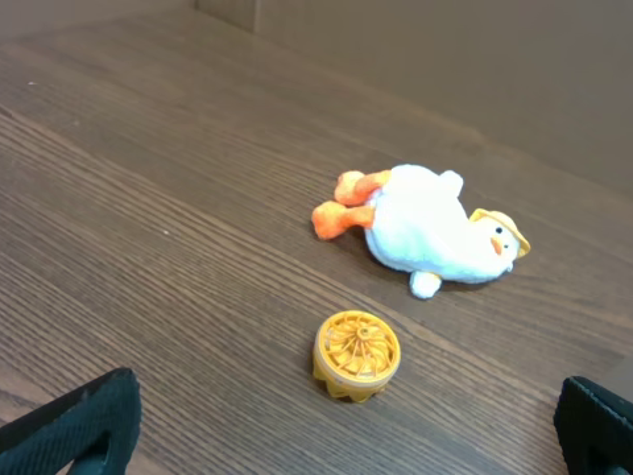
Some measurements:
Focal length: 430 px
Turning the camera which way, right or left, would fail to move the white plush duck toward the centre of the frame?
left

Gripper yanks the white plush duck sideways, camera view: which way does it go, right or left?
left

